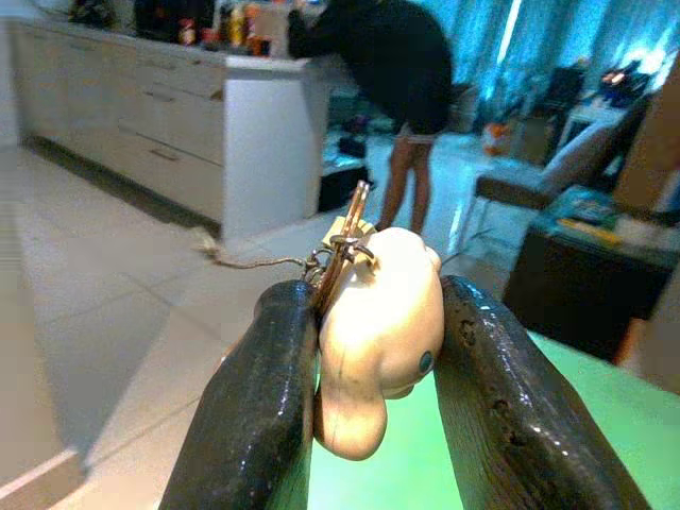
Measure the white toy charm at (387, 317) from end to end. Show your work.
Physical size: about 4.4 cm
Edges: (339, 454), (417, 235)
Size in pixels = sqrt((417 - 339)^2 + (454 - 235)^2) = 232 px
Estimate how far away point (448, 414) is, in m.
0.081
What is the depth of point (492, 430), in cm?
6.3
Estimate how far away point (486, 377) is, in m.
0.066
